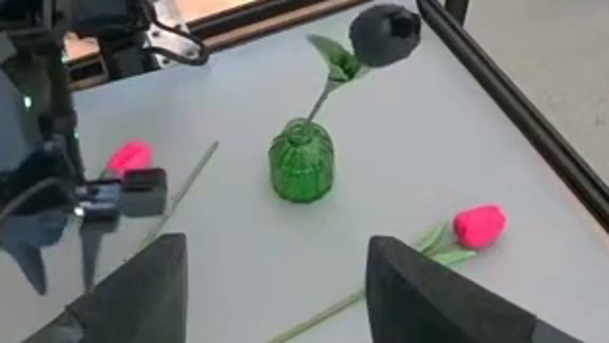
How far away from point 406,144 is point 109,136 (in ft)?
1.065

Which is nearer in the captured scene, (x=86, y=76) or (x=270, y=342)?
(x=270, y=342)

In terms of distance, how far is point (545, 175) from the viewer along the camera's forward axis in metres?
0.650

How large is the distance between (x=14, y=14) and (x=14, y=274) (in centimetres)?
31.7

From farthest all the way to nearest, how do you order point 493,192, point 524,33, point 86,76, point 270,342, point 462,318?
point 524,33, point 86,76, point 493,192, point 270,342, point 462,318

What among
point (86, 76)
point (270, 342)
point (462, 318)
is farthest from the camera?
point (86, 76)

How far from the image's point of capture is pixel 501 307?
82mm

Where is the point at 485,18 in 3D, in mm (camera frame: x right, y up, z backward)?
(567, 490, -2062)

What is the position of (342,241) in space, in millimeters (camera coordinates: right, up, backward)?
(33, -66, -608)

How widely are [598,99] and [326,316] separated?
1.532m

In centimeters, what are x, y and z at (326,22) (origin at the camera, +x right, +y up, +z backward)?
(2.5, 18.5, -77.7)

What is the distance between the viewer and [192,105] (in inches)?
27.94

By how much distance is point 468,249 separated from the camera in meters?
0.594

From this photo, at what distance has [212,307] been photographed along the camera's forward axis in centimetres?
57.0

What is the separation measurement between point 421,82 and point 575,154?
0.570 feet

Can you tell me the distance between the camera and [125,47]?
70.4 centimetres

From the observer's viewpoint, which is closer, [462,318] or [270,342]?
[462,318]

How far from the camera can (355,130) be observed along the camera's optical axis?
687 mm

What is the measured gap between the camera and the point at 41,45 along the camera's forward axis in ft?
1.248

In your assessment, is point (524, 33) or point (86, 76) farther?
point (524, 33)

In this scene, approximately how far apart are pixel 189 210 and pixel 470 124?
311mm

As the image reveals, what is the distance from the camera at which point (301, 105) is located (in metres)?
0.707

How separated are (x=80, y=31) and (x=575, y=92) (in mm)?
1556
